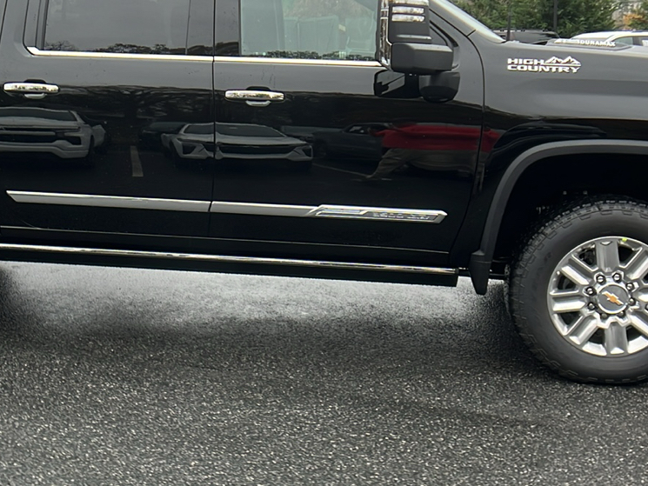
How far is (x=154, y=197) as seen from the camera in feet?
13.5

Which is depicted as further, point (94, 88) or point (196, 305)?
point (196, 305)

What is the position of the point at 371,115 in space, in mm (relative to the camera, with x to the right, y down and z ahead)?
(209, -577, 3977)

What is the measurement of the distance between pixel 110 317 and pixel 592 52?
287 centimetres

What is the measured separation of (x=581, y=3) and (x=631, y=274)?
31528mm

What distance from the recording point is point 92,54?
4.07 metres

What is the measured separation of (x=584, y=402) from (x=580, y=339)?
0.30 metres

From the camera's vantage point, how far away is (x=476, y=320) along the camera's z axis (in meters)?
5.14

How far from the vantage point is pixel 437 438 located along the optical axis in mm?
3554

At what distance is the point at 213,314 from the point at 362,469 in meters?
2.02

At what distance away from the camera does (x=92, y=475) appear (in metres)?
3.10

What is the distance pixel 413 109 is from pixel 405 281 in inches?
31.3

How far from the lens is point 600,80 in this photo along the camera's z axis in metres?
3.98

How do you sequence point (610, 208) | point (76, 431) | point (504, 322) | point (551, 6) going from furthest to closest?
point (551, 6) > point (504, 322) > point (610, 208) > point (76, 431)

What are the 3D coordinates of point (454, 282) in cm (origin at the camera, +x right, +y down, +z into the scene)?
(60, 18, 420)

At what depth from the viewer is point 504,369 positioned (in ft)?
14.3

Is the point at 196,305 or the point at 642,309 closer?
the point at 642,309

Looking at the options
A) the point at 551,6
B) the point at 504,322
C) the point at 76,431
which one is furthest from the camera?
the point at 551,6

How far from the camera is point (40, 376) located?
3993mm

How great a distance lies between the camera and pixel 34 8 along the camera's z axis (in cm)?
414

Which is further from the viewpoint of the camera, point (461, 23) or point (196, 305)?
point (196, 305)

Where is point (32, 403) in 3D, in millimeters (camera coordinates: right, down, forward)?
(-1261, 700, 3683)

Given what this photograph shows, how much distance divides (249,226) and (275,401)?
846 mm
